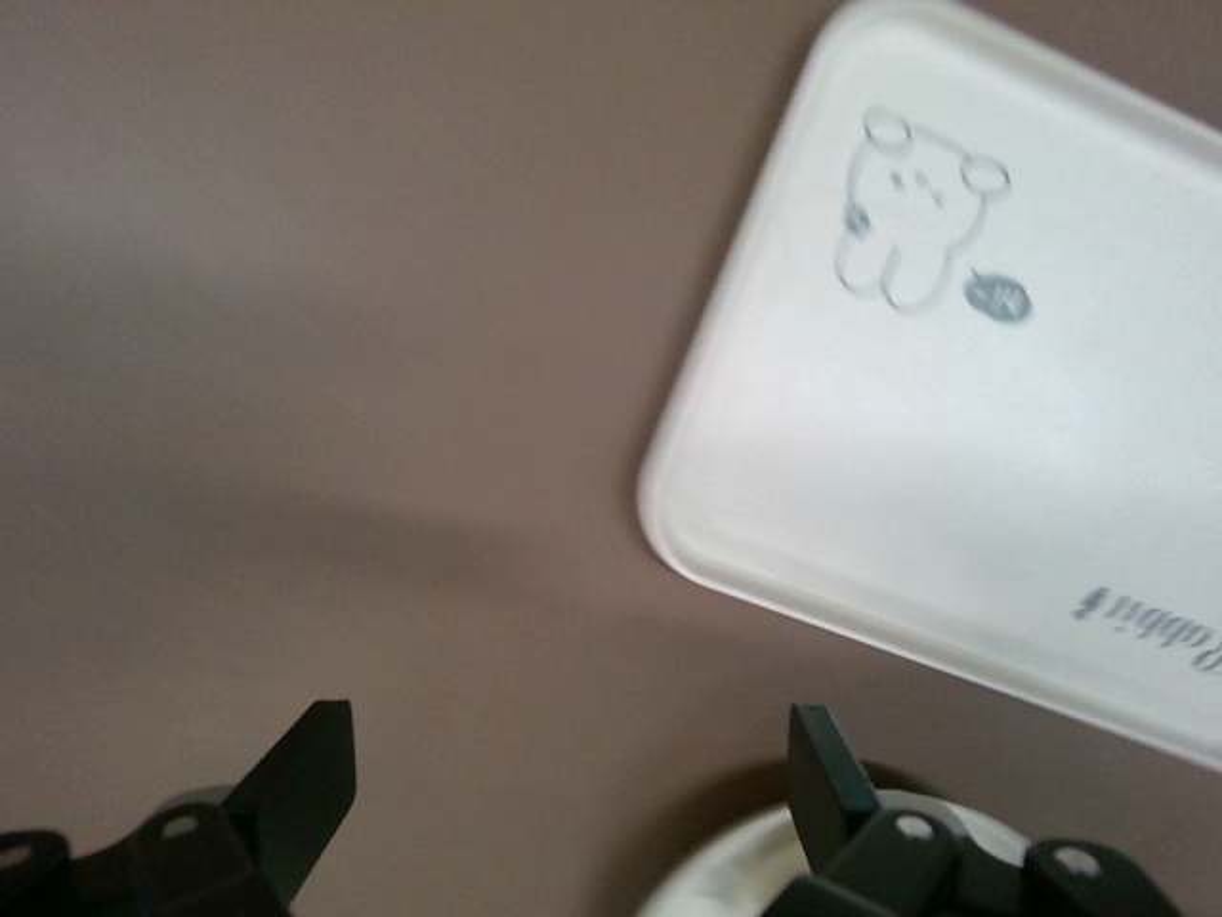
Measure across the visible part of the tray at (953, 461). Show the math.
True span ≈ 22.7 cm
Edges: (916, 660), (1123, 87)
Span in the image = √((1123 - 916)² + (660 - 87)²) = 609 px
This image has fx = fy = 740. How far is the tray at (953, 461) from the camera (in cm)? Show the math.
Depth = focal length · true span / span in the image = 740 · 22.7 / 609 = 27.6 cm
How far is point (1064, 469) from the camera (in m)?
0.289
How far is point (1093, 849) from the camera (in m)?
0.096
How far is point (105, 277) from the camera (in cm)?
24.8
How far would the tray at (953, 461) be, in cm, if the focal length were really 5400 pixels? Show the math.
Depth = focal length · true span / span in the image = 5400 · 22.7 / 609 = 201.3 cm
